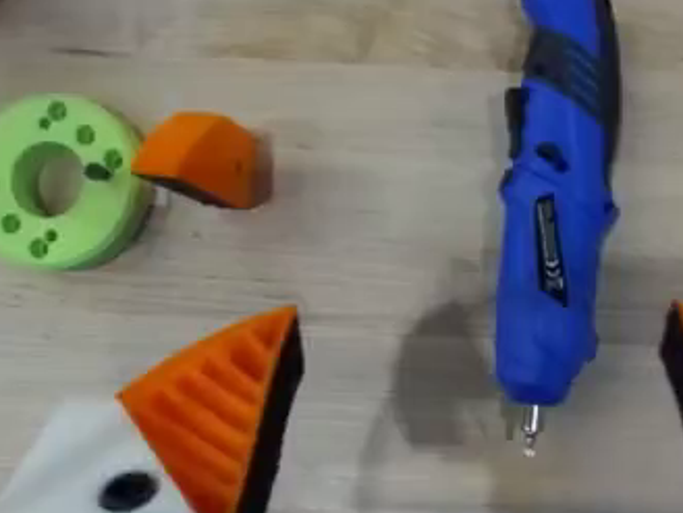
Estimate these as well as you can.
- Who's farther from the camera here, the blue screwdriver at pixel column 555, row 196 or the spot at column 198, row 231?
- The spot at column 198, row 231.
